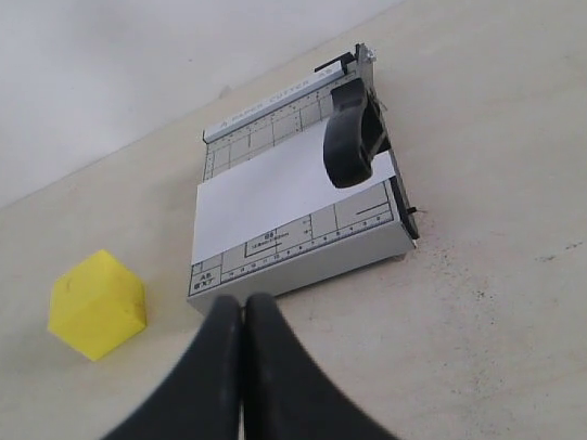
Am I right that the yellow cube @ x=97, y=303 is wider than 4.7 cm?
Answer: yes
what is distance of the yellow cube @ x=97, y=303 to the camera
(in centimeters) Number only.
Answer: 46
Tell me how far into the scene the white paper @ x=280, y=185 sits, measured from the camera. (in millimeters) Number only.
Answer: 454
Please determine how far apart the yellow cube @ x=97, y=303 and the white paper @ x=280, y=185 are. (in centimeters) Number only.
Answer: 19
